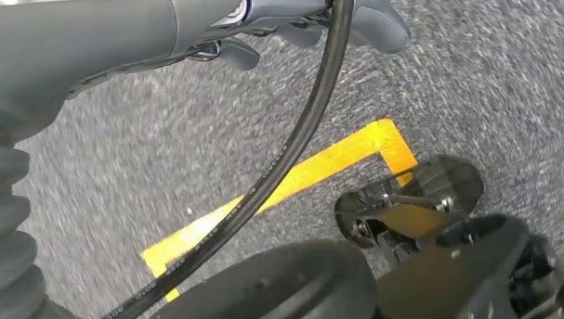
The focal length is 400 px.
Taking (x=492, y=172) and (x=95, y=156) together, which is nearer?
(x=492, y=172)

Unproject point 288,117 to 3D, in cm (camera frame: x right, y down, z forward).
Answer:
(1.2, -7.6, 72.0)

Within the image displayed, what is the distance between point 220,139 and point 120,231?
35.6 cm

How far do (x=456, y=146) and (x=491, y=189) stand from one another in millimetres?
82

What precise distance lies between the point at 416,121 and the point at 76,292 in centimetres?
93.7

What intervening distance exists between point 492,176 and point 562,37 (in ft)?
0.71

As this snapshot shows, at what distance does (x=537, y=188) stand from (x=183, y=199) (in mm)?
646

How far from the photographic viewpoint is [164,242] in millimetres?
897

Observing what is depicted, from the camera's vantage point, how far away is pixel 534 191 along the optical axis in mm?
569

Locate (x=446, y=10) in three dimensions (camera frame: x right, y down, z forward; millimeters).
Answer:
(245, -222, 575)

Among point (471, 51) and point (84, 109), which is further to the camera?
point (84, 109)

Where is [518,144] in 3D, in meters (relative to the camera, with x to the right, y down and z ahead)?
(0.345, -0.022, 0.568)

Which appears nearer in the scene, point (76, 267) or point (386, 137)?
point (386, 137)

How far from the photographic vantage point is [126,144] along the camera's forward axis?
88.6 cm

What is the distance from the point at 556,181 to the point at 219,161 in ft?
1.87

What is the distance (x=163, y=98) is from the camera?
82.3 cm

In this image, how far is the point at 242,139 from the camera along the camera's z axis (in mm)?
773

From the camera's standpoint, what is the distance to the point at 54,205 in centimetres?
102.2

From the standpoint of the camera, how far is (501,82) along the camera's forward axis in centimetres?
56.2

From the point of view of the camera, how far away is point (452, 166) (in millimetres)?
600

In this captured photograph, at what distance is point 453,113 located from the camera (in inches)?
23.56
